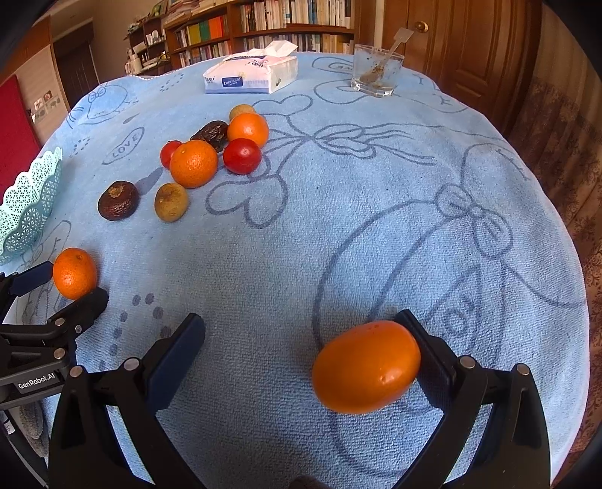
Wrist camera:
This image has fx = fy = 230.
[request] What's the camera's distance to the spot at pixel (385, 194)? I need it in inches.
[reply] 6.1
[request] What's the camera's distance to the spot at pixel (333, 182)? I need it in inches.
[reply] 6.4
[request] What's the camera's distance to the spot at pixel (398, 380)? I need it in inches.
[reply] 2.6
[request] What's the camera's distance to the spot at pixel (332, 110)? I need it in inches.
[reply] 9.1
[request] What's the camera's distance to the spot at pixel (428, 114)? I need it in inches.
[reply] 9.2
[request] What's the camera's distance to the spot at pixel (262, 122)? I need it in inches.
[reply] 6.9
